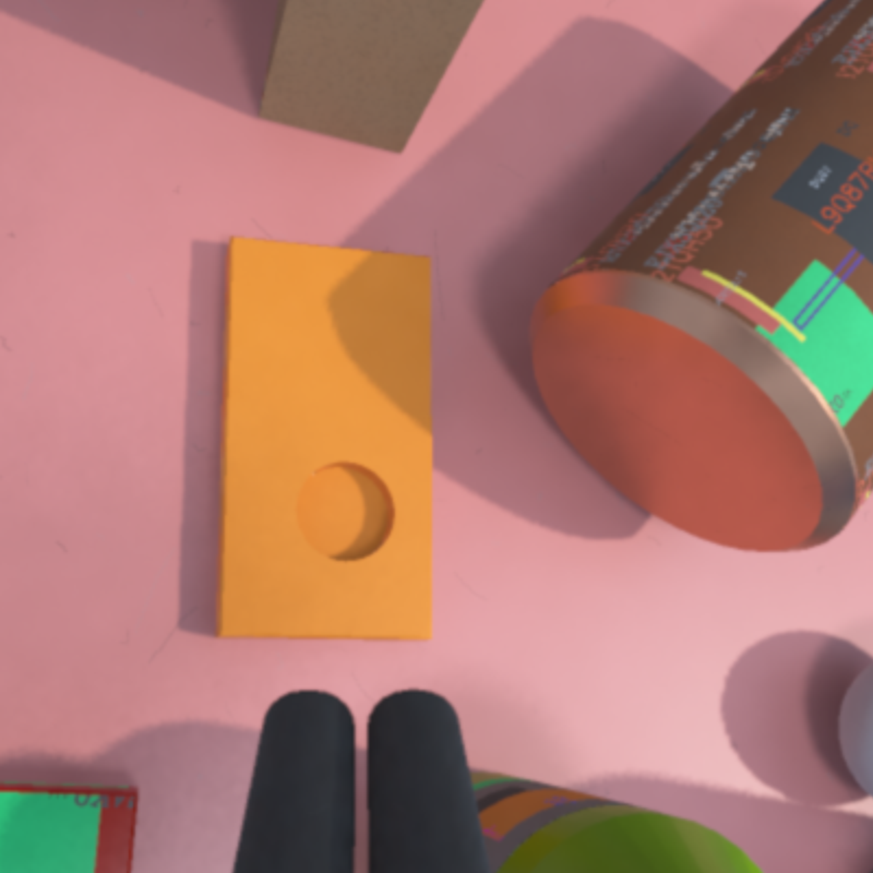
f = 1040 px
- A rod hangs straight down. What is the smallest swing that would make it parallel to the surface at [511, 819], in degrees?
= 0
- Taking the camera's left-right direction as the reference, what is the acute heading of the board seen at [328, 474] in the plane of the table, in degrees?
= 90
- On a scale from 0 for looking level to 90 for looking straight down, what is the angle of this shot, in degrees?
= 69
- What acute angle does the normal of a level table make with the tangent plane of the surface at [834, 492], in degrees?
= 30
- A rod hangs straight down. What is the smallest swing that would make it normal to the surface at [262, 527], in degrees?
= 0
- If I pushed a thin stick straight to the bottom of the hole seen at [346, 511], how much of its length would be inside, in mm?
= 6
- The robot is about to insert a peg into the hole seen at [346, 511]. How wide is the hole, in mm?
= 21
